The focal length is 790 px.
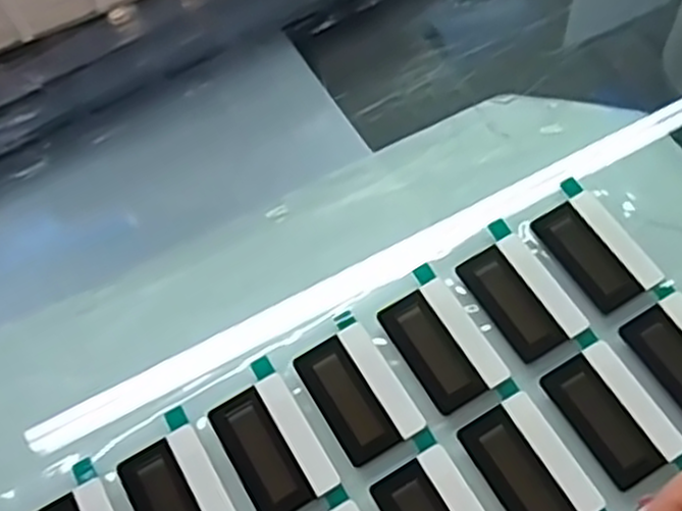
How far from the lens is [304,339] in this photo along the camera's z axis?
0.34 meters

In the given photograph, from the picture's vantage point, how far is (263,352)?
0.34m

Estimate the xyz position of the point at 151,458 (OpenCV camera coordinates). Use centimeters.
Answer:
(-7.6, 8.2, 32.2)

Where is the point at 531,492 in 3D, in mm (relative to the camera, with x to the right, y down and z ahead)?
(74, 92, 301)

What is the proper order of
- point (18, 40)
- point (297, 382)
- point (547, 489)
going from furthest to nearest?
point (18, 40), point (297, 382), point (547, 489)

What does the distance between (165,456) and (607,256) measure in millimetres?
206

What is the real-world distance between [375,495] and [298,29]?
24.6cm

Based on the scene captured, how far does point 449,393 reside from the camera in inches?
12.66

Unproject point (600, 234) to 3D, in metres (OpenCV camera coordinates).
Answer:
(0.116, -0.010, 0.348)

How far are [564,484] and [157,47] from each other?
0.925 ft

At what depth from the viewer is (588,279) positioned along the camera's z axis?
33.9cm

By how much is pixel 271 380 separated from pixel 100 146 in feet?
0.51

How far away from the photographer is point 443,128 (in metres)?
0.39

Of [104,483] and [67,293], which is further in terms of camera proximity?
[67,293]

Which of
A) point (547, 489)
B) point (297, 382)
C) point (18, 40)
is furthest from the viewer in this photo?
point (18, 40)

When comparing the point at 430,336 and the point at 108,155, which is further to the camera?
the point at 108,155

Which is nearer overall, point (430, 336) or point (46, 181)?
point (430, 336)

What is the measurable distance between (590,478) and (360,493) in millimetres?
90

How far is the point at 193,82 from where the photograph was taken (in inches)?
16.20

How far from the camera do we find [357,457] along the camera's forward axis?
31.4 cm

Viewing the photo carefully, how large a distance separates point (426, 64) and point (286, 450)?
210 mm

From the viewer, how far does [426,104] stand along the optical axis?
1.288ft

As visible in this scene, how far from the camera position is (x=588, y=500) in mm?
298
